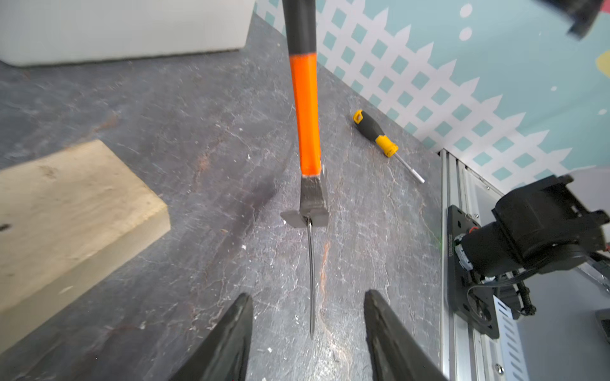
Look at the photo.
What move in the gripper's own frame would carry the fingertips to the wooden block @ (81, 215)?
It's 5.8 inches left, 0.3 inches up and 2.1 inches forward.
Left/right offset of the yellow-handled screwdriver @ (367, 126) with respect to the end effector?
That's 4.6 inches right.
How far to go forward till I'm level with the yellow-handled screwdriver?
14.0 inches ahead.
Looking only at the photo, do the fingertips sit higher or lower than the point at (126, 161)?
The fingertips are lower in the photo.
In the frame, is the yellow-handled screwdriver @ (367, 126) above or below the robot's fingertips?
The yellow-handled screwdriver @ (367, 126) appears above the robot's fingertips in the frame.
